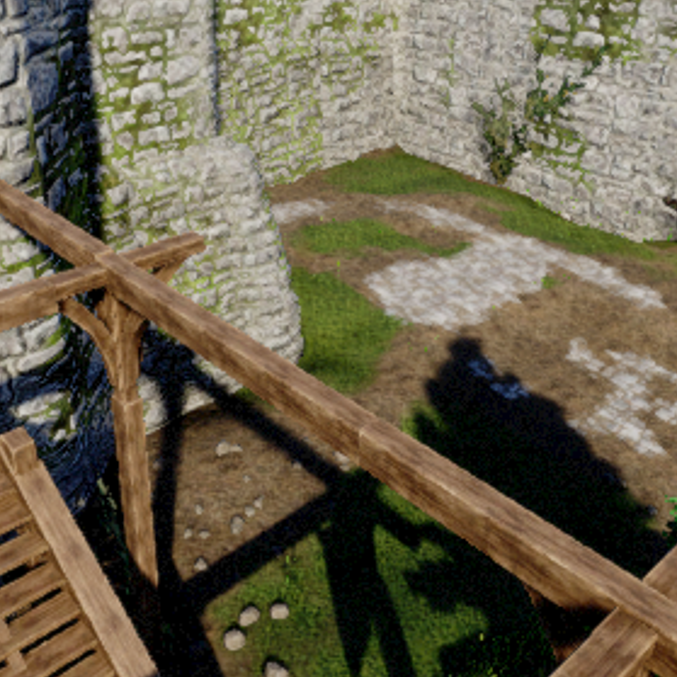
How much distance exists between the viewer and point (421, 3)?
30.7 meters

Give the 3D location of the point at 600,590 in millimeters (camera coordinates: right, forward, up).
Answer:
(1525, 4960, -1488)

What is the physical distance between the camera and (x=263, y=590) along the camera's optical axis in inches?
524

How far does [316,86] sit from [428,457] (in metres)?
26.1

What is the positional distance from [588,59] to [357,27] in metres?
8.95

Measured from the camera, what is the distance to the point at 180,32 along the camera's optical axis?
15559mm

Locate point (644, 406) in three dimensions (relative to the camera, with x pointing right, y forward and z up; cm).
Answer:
(718, 1977, -155)

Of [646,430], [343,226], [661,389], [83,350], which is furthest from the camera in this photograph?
[343,226]

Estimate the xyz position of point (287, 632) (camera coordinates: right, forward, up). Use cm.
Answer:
(-88, 1252, -459)

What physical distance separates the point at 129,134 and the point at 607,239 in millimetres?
16957

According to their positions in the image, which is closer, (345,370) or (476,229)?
(345,370)

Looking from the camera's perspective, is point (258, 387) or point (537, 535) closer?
point (537, 535)

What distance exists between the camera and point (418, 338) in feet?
68.7

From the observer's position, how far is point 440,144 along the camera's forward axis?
32.5 metres

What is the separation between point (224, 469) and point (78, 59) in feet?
28.2

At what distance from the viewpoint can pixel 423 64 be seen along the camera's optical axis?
31.6 metres

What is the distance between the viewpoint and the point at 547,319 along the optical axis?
2266cm

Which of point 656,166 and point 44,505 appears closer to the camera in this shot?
point 44,505

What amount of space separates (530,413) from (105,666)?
1286cm

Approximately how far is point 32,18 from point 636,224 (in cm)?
2273

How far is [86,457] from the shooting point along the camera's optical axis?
14.6m

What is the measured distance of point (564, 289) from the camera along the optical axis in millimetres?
23790

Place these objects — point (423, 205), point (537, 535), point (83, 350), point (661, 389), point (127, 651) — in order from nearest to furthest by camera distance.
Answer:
point (537, 535) → point (127, 651) → point (83, 350) → point (661, 389) → point (423, 205)
